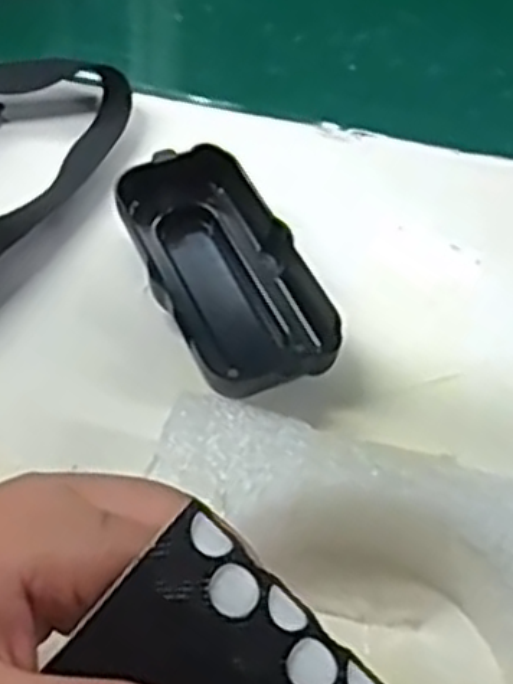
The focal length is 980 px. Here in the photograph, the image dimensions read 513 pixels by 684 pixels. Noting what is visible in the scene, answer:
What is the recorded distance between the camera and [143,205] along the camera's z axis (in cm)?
38.8

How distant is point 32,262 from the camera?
384 mm

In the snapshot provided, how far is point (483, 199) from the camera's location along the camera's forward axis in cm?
41.4

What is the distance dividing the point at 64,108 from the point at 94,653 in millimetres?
282

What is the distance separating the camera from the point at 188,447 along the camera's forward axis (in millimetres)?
303

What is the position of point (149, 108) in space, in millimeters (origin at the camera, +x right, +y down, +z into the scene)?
(-48, -104, 425)

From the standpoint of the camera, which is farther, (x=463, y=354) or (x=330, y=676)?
(x=463, y=354)

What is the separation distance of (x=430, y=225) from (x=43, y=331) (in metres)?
0.162

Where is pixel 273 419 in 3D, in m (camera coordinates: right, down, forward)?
(0.005, 0.024, 0.312)

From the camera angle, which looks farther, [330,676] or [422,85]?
[422,85]

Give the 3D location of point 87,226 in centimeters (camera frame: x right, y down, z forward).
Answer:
(-6.9, -4.7, 39.3)

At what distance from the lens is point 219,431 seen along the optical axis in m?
0.307

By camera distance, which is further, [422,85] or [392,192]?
[422,85]

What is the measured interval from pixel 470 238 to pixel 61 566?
240mm

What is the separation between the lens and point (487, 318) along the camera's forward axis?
0.381m

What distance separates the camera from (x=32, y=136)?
425 millimetres

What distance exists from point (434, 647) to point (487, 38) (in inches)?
12.18

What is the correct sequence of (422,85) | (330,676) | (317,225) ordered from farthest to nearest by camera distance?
(422,85) → (317,225) → (330,676)

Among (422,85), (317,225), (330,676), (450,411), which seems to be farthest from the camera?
(422,85)

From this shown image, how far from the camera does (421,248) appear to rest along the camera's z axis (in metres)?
0.396

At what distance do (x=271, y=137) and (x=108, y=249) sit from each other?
0.091 metres

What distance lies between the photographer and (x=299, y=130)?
43.1 centimetres

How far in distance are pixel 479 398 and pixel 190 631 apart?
7.15 inches
